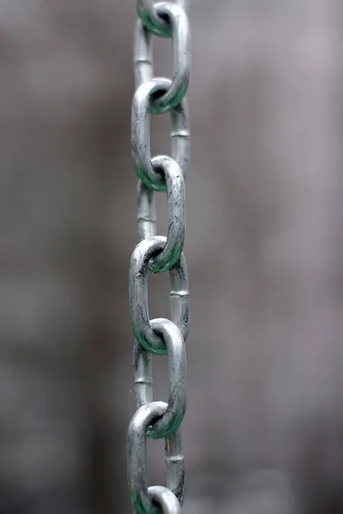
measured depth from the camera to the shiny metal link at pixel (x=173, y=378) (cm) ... 28.5
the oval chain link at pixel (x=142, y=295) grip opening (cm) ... 2.1
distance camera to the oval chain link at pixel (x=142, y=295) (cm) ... 29.2
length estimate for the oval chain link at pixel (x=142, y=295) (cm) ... 4.1
